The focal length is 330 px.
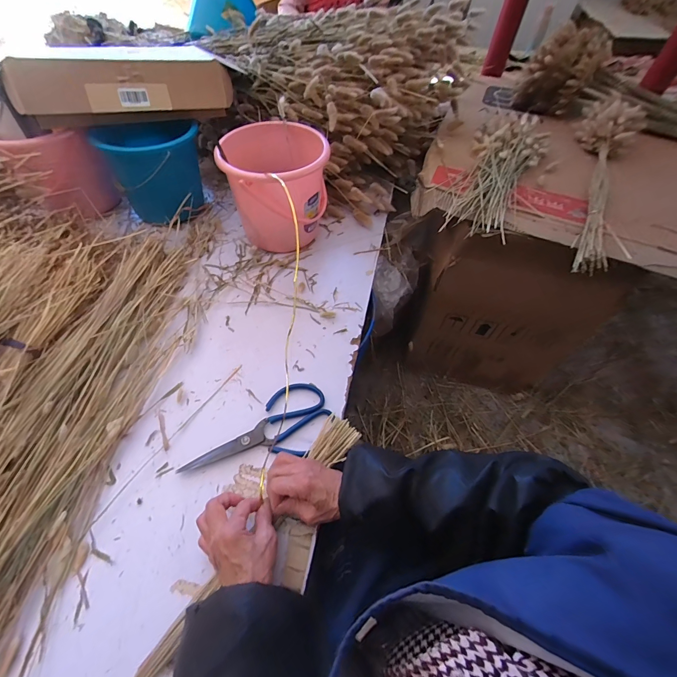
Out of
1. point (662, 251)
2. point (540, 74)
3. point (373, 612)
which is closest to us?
point (373, 612)

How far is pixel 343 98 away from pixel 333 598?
88.5 centimetres

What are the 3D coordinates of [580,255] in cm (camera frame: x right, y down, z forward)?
(39.3, -13.7, 55.7)

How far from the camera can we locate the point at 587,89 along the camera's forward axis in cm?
79.4

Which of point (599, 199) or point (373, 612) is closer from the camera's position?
point (373, 612)

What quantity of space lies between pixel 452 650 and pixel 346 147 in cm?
81.6

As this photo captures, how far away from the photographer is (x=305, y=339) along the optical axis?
598 millimetres

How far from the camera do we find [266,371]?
0.56 meters

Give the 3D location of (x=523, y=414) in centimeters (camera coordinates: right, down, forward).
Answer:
(52.5, 21.5, 98.5)

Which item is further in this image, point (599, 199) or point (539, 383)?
point (539, 383)

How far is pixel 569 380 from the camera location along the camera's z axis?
3.388 feet

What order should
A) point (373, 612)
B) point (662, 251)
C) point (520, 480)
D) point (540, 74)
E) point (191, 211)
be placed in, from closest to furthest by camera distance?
point (373, 612) → point (520, 480) → point (662, 251) → point (191, 211) → point (540, 74)

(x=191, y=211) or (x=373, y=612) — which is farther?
(x=191, y=211)

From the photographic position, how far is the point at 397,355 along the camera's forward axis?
3.497ft

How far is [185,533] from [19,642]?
0.604 feet

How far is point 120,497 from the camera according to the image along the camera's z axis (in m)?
0.44

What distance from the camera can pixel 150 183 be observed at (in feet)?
2.20

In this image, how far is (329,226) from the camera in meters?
0.77

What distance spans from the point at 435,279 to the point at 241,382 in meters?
0.50

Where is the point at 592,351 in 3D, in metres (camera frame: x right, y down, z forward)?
(0.770, 0.037, 1.053)

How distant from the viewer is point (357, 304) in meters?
0.65

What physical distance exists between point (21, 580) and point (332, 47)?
3.401ft

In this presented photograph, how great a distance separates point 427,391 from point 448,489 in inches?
27.15
